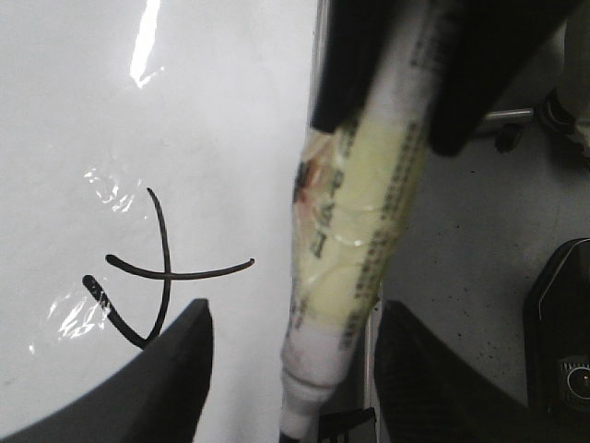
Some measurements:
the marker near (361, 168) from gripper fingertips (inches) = 2.1
